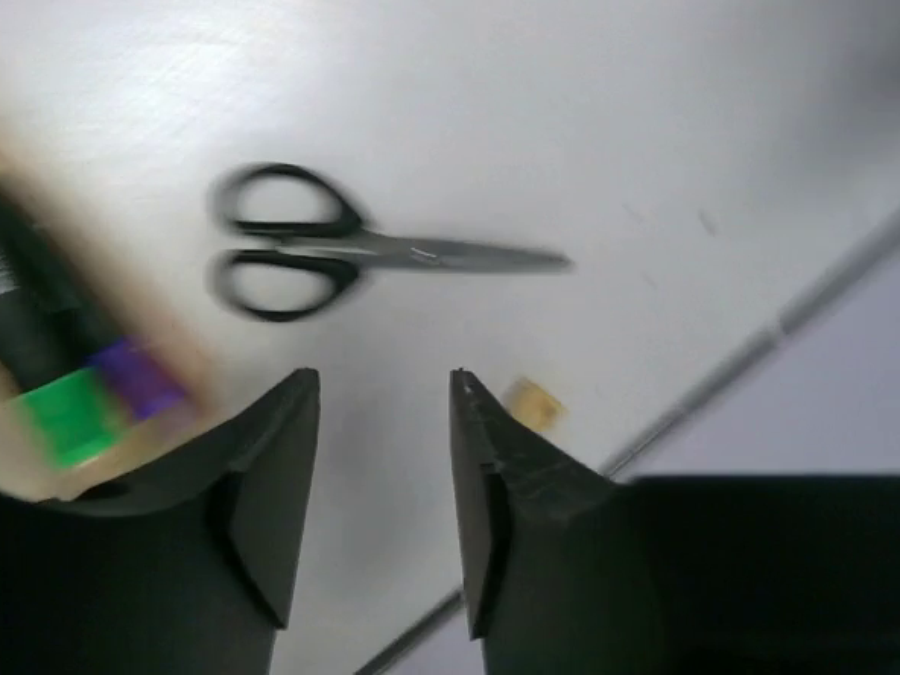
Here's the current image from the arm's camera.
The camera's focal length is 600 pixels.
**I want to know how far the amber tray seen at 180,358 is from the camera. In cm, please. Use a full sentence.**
The picture puts the amber tray seen at 180,358 at a depth of 24.9 cm.

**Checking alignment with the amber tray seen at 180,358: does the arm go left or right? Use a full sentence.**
The amber tray seen at 180,358 lies to the gripper's left.

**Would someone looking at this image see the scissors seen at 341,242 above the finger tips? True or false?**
True.

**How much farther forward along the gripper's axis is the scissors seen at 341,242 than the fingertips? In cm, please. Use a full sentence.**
The gripper's remaining advance to be level with the scissors seen at 341,242 is 10.3 cm.

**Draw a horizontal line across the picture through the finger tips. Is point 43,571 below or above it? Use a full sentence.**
Point 43,571 appears below the finger tips in the picture.

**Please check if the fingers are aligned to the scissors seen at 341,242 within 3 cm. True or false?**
false

